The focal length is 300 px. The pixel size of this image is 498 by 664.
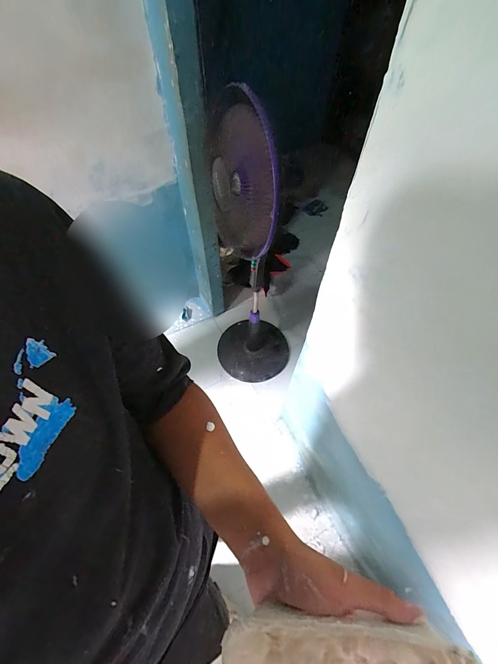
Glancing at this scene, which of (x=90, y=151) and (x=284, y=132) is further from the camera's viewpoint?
(x=90, y=151)

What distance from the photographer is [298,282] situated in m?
1.938

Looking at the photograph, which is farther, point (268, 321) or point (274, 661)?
point (268, 321)

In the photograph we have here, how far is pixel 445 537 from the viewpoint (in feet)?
1.995

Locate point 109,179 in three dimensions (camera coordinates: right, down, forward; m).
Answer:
(-0.559, -0.608, 1.218)

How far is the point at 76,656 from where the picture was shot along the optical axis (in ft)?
0.749

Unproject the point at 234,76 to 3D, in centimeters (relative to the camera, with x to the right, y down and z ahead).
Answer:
(-3.0, -54.6, 65.1)

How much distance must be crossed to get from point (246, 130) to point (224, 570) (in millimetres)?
1495

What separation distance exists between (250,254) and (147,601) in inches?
33.88

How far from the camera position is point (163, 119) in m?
1.050

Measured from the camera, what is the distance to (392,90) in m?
0.340

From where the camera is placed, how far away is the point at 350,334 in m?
0.612

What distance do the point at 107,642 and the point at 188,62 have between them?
1.106 metres

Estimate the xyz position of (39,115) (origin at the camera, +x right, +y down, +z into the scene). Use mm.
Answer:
(-761, -784, 1106)

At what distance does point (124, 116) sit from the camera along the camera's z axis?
1.045 meters

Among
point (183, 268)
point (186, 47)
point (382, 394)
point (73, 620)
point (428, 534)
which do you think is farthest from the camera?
point (183, 268)

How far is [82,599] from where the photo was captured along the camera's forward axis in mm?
234

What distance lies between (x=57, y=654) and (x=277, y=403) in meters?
1.384

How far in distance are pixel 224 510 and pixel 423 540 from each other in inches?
24.92

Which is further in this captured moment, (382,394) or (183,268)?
(183,268)

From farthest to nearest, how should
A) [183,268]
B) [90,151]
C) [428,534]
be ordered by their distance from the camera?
[183,268] > [90,151] > [428,534]

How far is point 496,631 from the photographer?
2.201ft
